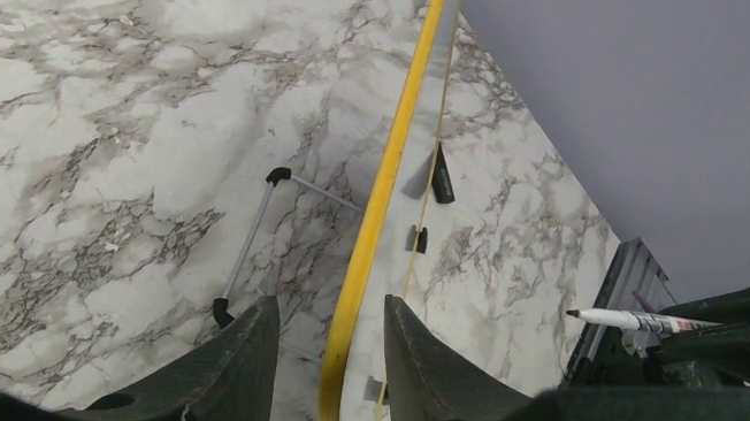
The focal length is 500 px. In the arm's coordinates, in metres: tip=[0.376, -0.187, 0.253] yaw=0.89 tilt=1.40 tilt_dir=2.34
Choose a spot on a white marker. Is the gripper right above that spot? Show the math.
White marker: at (625, 319)
Where the gripper would land: (330, 306)
Gap right in the picture ~ 0.191 m
Gap up in the picture ~ 0.035 m, after correcting for the viewing angle (in raw pixels, the point is below the landing spot)
Picture right, in the arm's axes = (cos(yaw), sin(yaw)) = (cos(0.89), sin(0.89)) = (0.629, 0.777)
Picture up, in the arm's axes = (-sin(yaw), cos(yaw)) = (-0.777, 0.629)
Move = gap right * picture right + gap up * picture up = 0.191 * (0.629, 0.777) + 0.035 * (-0.777, 0.629) = (0.093, 0.170) m
Goal = tip + move = (0.376, -0.187) + (0.093, 0.170) = (0.469, -0.017) m
Distance to move = sqrt(0.093**2 + 0.170**2) = 0.194 m
Lined up (within 0.02 m)? 0.194 >= 0.02, so no
